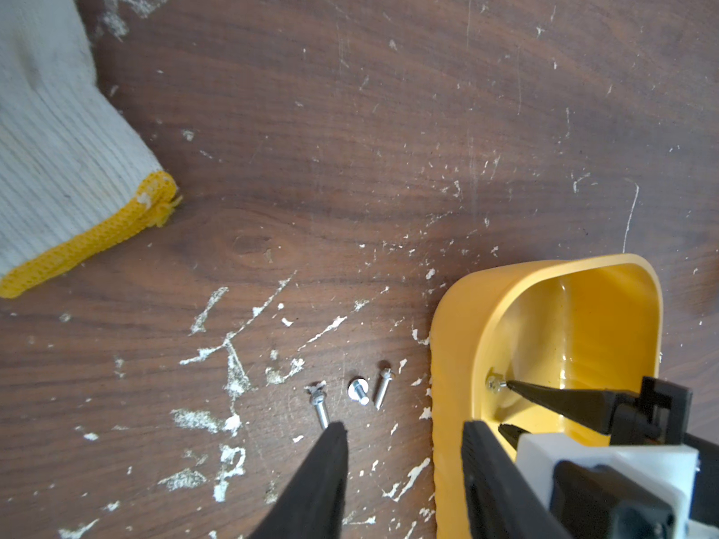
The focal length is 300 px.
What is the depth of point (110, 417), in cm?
13.9
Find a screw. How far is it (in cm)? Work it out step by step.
Pixel: (387, 371)
Endpoints: (374, 405), (389, 368)
Apparent size = √((389 - 374)² + (405 - 368)²) = 40 px
True size ≈ 2.4 cm
Distance = focal length · true size / apparent size = 300 · 2.4 / 40 = 18.0 cm
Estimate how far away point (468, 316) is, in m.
0.163
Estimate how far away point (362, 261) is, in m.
0.181
